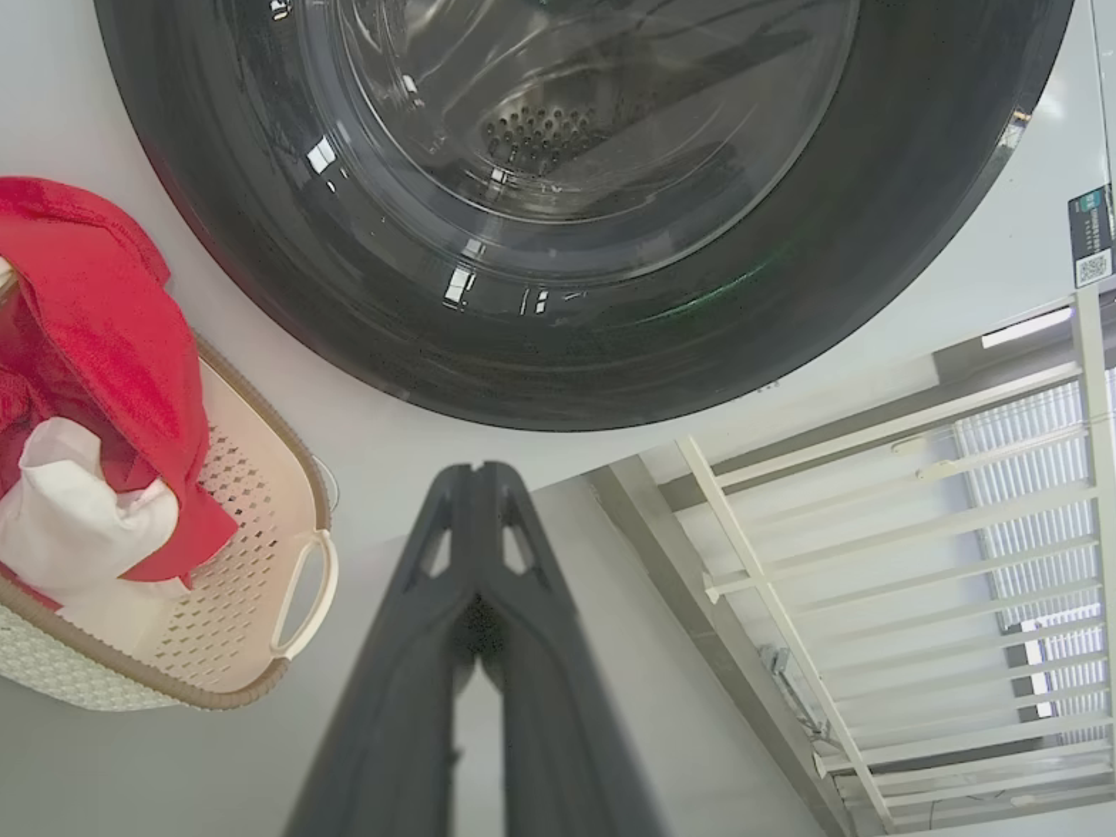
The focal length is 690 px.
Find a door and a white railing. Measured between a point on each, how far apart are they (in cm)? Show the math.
Door: at (988, 158), depth ≈ 34.7 cm
White railing: at (1106, 561), depth ≈ 166.2 cm
Gap in the image plane ≈ 137.8 cm
Depth gap = 166.2 − 34.7 = 131.5 cm
Total distance = √(gap in the image plane² + depth gap²) = √(137.8² + 131.5²) = 190.5 cm
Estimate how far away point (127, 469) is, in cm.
45.1
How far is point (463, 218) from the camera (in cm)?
48.0
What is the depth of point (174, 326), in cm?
44.2
